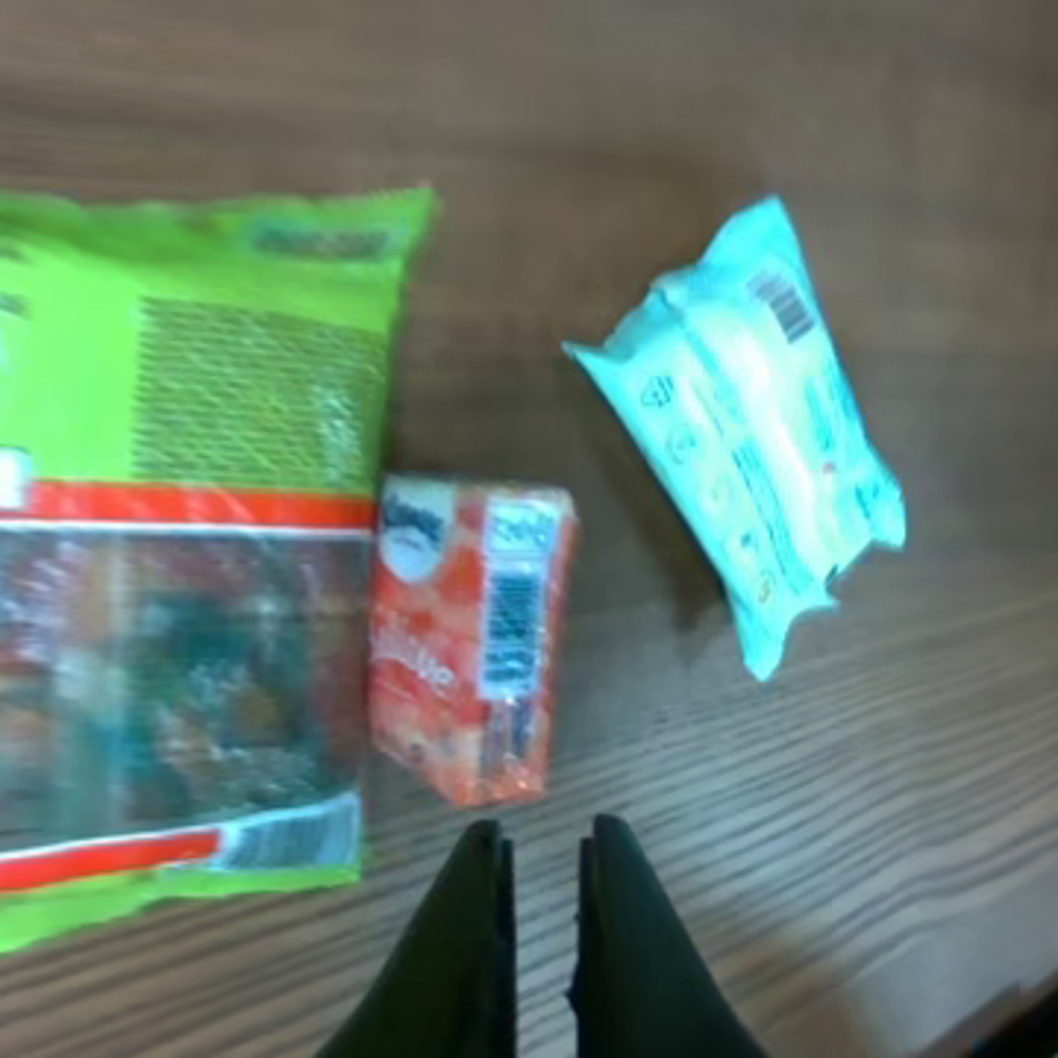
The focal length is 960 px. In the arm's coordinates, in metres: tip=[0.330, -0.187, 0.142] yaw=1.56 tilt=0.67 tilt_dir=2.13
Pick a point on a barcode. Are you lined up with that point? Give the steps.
Barcode: at (512, 601)
Spot straight below the gripper: (200, 623)
Gap right in the image: about 0.061 m
Gap up in the image: about 0.005 m
Image right, in the arm's axes = (cos(yaw), sin(yaw)) = (cos(1.56), sin(1.56)) = (0.011, 1.000)
Image up, in the arm's axes = (-sin(yaw), cos(yaw)) = (-1.000, 0.011)
Move = gap right * image right + gap up * image up = 0.061 * (0.011, 1.000) + 0.005 * (-1.000, 0.011) = (-0.004, 0.061) m
New position = tip + move = (0.330, -0.187) + (-0.004, 0.061) = (0.326, -0.126) m
Distance to move = sqrt((-0.004)^2 + 0.061^2) = 0.061 m
Lined up (within 0.02 m)? 0.061 >= 0.02, so no
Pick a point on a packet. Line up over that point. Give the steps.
Packet: at (715, 371)
Spot straight below the gripper: (200, 623)
Gap right in the image: about 0.142 m
Gap up in the image: about 0.059 m
Image right, in the arm's axes = (cos(yaw), sin(yaw)) = (cos(1.56), sin(1.56)) = (0.011, 1.000)
Image up, in the arm's axes = (-sin(yaw), cos(yaw)) = (-1.000, 0.011)
Move = gap right * image right + gap up * image up = 0.142 * (0.011, 1.000) + 0.059 * (-1.000, 0.011) = (-0.057, 0.143) m
New position = tip + move = (0.330, -0.187) + (-0.057, 0.143) = (0.273, -0.044) m
Distance to move = sqrt((-0.057)^2 + 0.143^2) = 0.154 m
Lined up before the move (within 0.02 m)? 0.154 >= 0.02, so no
